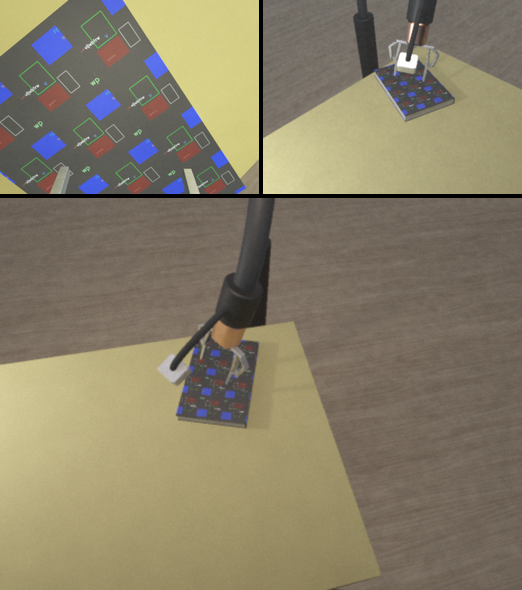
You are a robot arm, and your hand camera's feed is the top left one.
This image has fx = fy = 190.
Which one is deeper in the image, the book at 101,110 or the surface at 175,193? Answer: The surface at 175,193 is more distant.
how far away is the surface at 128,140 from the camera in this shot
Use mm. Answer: I'd say 157 millimetres.
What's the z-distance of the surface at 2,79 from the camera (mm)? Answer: Depth: 130 millimetres.
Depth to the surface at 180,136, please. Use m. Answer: It's roughly 0.162 metres from the lens.
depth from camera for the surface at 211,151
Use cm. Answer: The depth is 17.2 centimetres.
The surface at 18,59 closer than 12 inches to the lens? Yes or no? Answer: yes
